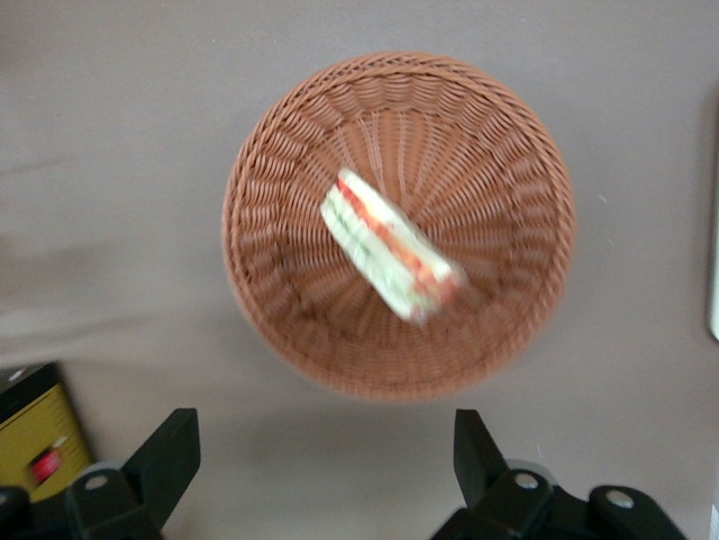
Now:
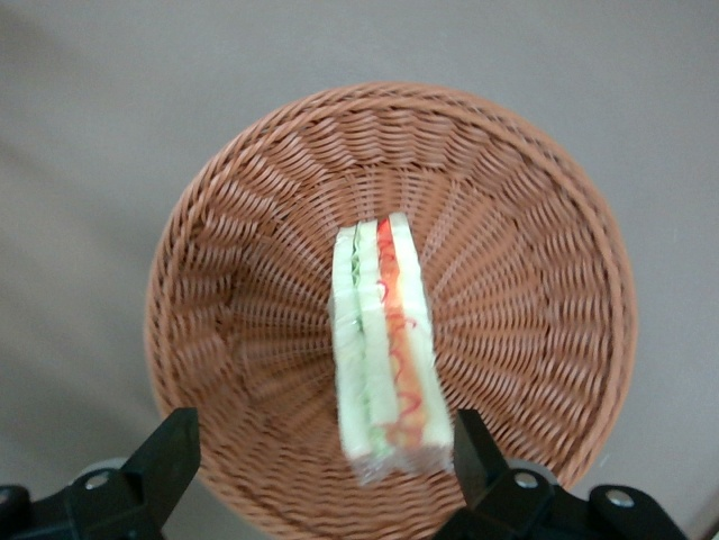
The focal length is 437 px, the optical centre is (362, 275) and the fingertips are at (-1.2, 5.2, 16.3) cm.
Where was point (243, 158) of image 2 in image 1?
[240, 190]
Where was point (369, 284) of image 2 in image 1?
[355, 224]
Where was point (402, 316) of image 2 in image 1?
[383, 226]
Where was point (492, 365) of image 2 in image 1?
[474, 204]
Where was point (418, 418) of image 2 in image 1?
[424, 270]
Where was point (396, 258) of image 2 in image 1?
[358, 197]
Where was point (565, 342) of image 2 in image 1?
[505, 153]
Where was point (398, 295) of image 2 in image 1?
[373, 217]
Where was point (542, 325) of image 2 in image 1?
[485, 155]
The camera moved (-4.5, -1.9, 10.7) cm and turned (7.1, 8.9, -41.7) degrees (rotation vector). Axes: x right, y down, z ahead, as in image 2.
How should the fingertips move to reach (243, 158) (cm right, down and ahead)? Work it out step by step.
Same point in image 1: (240, 190)
Lens distortion: too large to triangulate
Estimated depth ≈ 24.7 cm
Right of the camera = (x - centre x) × depth / focal length = (243 - 362) × 24.7 / 437 = -6.7 cm
Down from the camera = (y - centre y) × depth / focal length = (158 - 275) × 24.7 / 437 = -6.6 cm
Offset = (right, down, depth) - fingertips = (-6.7, -6.6, 24.7) - (-1.2, 5.2, 16.3) = (-5.5, -11.8, 8.4) cm
If I closed now, would that point be between the fingertips? no
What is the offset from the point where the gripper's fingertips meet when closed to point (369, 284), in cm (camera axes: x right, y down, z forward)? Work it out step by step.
Same point in image 1: (355, 224)
Lens distortion: small
With the camera's turn undone = (355, 224) rotated by (-7.1, -8.9, 41.7) degrees = (310, 258)
Shift in x = 310 - 369 = -59 px
Pixels from centre = 310 - 362 = -52 px
Depth = (focal length × move right - pixels from centre × move ahead) / shift = (437 × (-4.5) - (-52) × 10.7) / (-59) = (-1966.5 - (-556.4)) / (-59) = -1410.1 / (-59) = 23.9 cm
Right of the camera = (x - centre x) × depth / focal length = (369 - 362) × 23.9 / 437 = 0.4 cm
Down from the camera = (y - centre y) × depth / focal length = (284 - 275) × 23.9 / 437 = 0.5 cm
Offset = (right, down, depth) - fingertips = (0.4, 0.5, 23.9) - (-1.2, 5.2, 16.3) = (1.6, -4.7, 7.6) cm
If I closed now, would that point be between the fingertips? no
